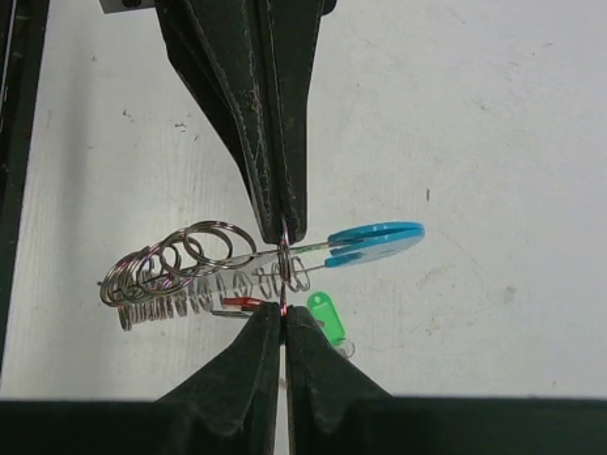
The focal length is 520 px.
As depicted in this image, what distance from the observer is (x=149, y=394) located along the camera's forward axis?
37.4 cm

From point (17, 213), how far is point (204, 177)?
5.59 inches

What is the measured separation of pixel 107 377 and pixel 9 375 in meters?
0.065

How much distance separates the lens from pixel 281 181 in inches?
5.67

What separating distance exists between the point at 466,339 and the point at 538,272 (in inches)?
4.58

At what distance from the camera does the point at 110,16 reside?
42.3cm

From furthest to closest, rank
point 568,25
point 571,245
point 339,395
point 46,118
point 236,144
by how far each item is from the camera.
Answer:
point 568,25 > point 571,245 > point 46,118 > point 236,144 > point 339,395

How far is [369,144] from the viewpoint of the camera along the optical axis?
48.8 centimetres

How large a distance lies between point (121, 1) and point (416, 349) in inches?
15.04

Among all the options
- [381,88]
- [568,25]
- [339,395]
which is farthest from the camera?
[568,25]

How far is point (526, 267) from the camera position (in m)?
0.527

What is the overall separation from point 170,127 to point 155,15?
9.9 cm

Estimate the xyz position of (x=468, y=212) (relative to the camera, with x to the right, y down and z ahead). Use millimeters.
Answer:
(164, -14, 514)

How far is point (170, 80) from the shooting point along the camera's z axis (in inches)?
16.92

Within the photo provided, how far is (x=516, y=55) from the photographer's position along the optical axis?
0.580 m

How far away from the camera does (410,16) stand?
536 mm

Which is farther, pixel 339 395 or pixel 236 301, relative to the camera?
pixel 236 301

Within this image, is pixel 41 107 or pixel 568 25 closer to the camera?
pixel 41 107

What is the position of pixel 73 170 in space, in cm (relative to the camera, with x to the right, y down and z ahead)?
(-17.4, -4.3, 38.8)

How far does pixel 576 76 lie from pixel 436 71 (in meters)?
0.197

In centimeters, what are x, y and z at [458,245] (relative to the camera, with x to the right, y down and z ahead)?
(15.0, 1.7, 50.2)

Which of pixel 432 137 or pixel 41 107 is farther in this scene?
pixel 432 137

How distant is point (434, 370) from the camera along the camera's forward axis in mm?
465
